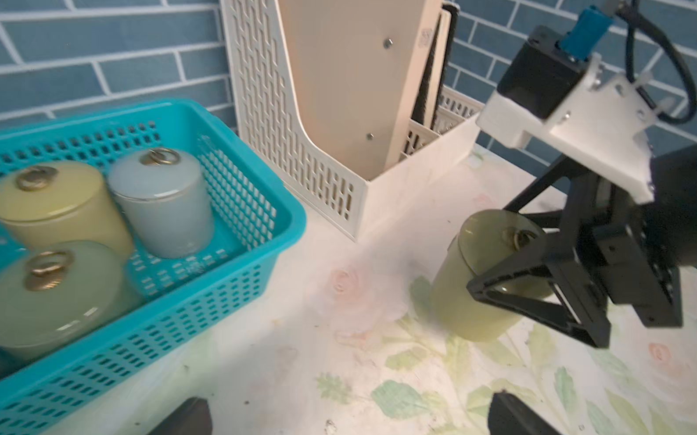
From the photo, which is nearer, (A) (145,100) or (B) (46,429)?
(B) (46,429)

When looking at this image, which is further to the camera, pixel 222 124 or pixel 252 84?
pixel 252 84

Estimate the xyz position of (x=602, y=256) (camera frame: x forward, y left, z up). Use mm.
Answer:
(152, -132, -19)

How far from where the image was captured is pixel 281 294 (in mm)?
316

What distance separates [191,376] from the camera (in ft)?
0.82

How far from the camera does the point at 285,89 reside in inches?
13.91

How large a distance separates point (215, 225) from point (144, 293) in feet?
0.34

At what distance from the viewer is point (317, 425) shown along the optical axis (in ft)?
0.78

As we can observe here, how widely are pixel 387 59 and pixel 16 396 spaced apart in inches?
13.18

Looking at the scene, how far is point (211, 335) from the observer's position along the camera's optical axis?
277 millimetres

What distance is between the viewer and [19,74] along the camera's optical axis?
1.036 feet

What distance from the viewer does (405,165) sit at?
368 millimetres

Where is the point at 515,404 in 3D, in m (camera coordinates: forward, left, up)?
(0.081, -0.047, -0.050)

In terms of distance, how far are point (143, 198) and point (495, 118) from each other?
0.947 ft

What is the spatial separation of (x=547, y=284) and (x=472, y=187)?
0.33 metres

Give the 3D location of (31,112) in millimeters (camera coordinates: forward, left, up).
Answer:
(338, 356, 111)

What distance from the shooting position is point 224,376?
25.5 centimetres

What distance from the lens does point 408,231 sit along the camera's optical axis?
0.41 meters

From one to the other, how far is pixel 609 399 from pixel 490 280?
23.2 centimetres

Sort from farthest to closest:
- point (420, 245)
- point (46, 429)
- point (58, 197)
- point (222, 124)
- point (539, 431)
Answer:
point (420, 245)
point (222, 124)
point (58, 197)
point (46, 429)
point (539, 431)

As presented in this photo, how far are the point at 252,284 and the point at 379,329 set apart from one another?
5.34 inches

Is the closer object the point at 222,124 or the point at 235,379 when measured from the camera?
the point at 235,379

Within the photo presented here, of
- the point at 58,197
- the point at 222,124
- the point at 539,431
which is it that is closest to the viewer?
the point at 539,431
